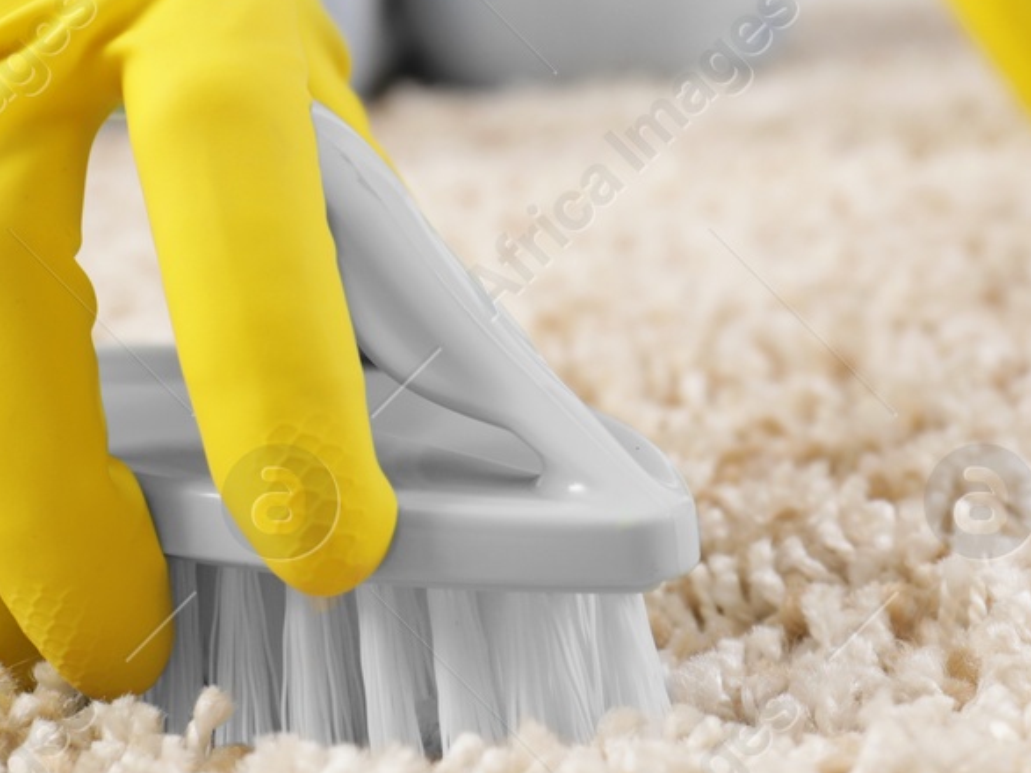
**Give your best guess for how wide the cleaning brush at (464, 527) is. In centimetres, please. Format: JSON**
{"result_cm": 6.6}

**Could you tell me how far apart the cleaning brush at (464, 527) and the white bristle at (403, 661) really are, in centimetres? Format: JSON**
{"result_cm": 2.9}

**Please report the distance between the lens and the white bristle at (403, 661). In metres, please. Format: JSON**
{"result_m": 0.364}

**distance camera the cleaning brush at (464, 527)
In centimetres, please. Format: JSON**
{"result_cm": 34.4}

